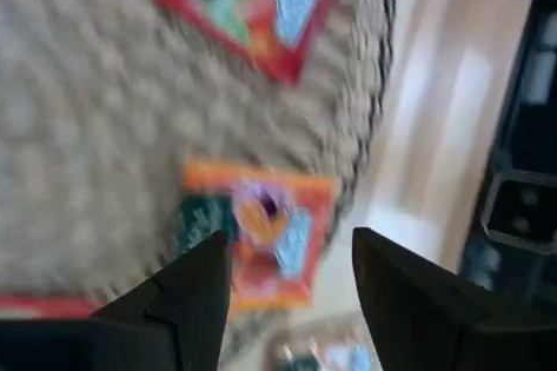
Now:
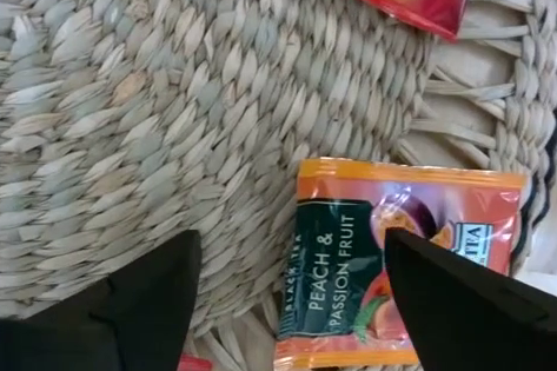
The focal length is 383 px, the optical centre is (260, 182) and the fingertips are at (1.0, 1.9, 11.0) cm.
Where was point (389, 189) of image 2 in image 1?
[246, 184]
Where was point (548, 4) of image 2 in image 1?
[357, 70]
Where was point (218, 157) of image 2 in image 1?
[124, 153]
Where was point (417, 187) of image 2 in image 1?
[265, 184]
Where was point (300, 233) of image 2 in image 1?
[185, 211]
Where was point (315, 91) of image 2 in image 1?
[201, 111]
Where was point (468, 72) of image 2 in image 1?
[305, 108]
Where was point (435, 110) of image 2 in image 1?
[283, 131]
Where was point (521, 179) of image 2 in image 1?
[334, 182]
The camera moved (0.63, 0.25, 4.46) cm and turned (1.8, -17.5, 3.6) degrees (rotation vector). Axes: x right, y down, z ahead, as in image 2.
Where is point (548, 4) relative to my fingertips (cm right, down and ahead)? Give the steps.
Same point in image 1: (357, 70)
Lens distortion: small
With the camera's turn undone = (357, 70) rotated by (-1.8, 17.5, -3.6) degrees = (486, 58)
Parallax in x = 486 − 548 = -62 px
Pixels from centre = 486 − 260 = 226 px
Depth = (focal length × move right − pixels from centre × move ahead) ÷ parallax = (383 × 0.63 − 226 × 4.46) ÷ (-62) = (241.29 − 1007.96) ÷ (-62) = -766.67 ÷ (-62) = 12.4 cm
Right of the camera ≈ 9.5 cm
Down from the camera ≈ -5.9 cm
Offset = (right, down, depth) − fingertips = (9.5, -5.9, 12.4) − (1.0, 1.9, 11.0) = (8.5, -7.8, 1.4) cm
Between the fingers? no
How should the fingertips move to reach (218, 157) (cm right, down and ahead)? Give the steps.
Same point in image 1: (124, 153)
Lens distortion: small
With the camera's turn undone = (124, 153) rotated by (-1.8, 17.5, -3.6) degrees = (245, 171)
Parallax in x = 245 − 218 = 27 px
Pixels from centre = 245 − 260 = -15 px
Depth = (focal length × move right − pixels from centre × move ahead) ÷ parallax = (383 × 0.63 − (-15) × 4.46) ÷ 27 = (241.29 − (-66.9)) ÷ 27 = 308.19 ÷ 27 = 11.4 cm
Right of the camera = (x − centre x) × depth ÷ focal length = (218 − 260) × 11.4 ÷ 383 = -1.3 cm
Down from the camera = (y − centre y) × depth ÷ focal length = (157 − 182) × 11.4 ÷ 383 = -0.7 cm
Offset = (right, down, depth) − fingertips = (-1.3, -0.7, 11.4) − (1.0, 1.9, 11.0) = (-2.3, -2.6, 0.4) cm
Between the fingers? no
